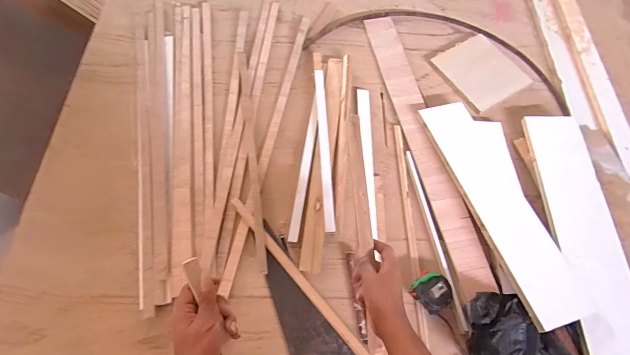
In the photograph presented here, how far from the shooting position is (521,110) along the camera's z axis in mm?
875

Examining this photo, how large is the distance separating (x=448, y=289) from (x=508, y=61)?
648 mm

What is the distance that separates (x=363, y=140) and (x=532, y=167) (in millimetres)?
390

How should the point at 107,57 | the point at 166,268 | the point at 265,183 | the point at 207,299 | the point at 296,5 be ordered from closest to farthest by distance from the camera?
1. the point at 207,299
2. the point at 166,268
3. the point at 265,183
4. the point at 107,57
5. the point at 296,5

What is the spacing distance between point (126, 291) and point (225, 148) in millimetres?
359

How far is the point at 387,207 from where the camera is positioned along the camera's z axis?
2.508ft

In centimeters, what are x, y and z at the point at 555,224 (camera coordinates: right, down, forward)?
(50.3, 9.8, 71.5)

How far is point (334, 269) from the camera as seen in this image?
0.70 meters

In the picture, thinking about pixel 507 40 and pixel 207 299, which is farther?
pixel 507 40

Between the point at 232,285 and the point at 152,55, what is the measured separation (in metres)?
0.65

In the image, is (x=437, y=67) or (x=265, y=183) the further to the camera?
(x=437, y=67)

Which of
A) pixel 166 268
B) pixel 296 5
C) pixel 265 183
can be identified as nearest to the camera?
pixel 166 268

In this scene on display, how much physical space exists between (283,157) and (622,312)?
0.72m

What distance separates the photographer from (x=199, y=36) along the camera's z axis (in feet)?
3.09

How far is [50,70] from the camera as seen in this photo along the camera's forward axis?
1.50 m

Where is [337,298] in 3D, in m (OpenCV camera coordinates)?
(0.046, 0.240, 0.679)

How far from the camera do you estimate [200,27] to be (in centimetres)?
95.2

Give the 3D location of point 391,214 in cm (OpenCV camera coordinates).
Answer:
(17.0, 8.1, 75.8)

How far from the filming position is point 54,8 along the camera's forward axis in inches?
56.01

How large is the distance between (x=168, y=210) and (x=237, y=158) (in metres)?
0.19

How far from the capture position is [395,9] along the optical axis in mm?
1014

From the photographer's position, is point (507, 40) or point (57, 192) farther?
point (507, 40)

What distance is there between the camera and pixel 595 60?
89.6cm
